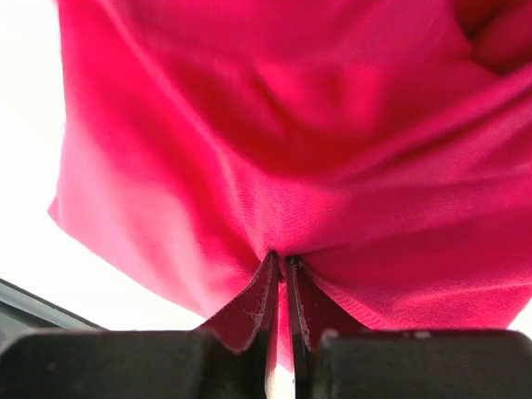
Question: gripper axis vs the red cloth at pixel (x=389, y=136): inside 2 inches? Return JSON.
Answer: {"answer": false}

